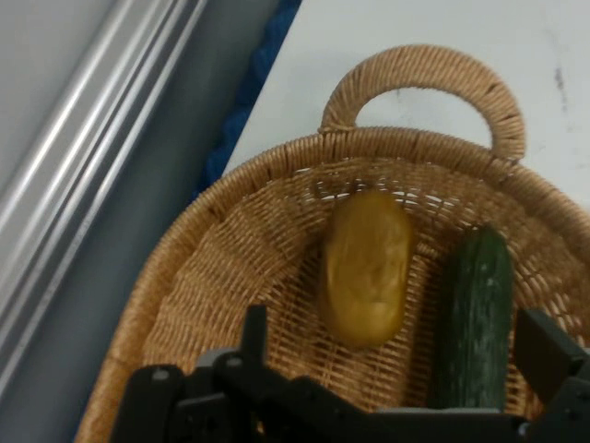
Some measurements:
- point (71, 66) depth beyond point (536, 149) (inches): 4.9
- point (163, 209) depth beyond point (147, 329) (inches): 14.7
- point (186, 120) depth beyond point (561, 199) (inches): 14.6
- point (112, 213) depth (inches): 23.2
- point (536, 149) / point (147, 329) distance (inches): 11.0
